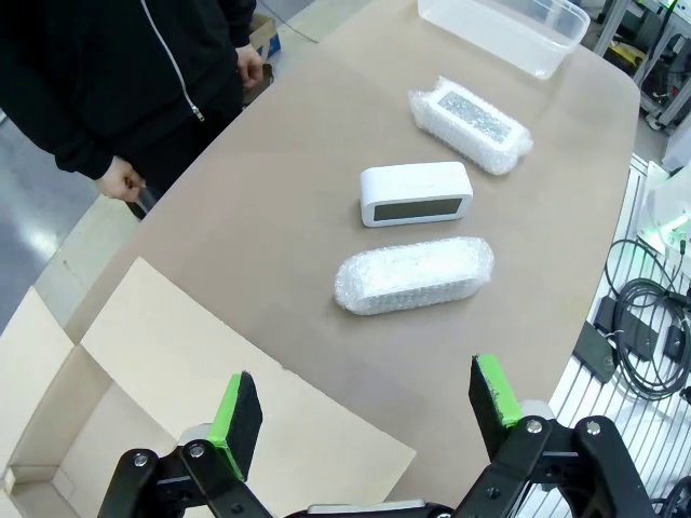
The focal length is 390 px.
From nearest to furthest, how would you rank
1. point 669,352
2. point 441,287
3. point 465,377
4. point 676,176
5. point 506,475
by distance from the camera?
point 506,475 < point 441,287 < point 465,377 < point 669,352 < point 676,176

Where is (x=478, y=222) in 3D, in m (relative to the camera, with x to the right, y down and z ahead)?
(0.183, -0.053, 0.506)

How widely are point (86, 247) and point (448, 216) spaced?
1635 mm

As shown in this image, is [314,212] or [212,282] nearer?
[212,282]

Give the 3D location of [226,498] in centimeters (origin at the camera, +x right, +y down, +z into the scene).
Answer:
(-2.8, 5.6, 7.8)

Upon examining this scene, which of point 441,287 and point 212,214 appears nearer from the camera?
point 441,287

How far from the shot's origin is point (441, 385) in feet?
1.42

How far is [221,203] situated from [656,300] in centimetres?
80.3

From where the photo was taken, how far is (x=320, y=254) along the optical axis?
49.5cm

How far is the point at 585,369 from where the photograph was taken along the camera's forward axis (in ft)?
1.85

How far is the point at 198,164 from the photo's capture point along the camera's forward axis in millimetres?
551

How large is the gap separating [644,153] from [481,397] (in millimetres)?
2284

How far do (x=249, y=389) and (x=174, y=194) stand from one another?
1.558 feet

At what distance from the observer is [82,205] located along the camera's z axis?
5.205 feet

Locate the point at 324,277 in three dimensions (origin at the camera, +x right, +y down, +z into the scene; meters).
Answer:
(-0.024, 0.020, 0.484)

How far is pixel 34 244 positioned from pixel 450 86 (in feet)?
6.51

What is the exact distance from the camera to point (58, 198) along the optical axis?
161.2cm

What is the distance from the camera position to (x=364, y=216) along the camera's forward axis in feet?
1.57

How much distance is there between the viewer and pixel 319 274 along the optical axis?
0.48 meters

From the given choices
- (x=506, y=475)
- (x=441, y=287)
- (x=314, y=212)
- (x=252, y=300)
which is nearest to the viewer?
(x=506, y=475)

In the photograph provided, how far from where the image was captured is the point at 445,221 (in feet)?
1.67

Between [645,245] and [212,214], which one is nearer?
[212,214]
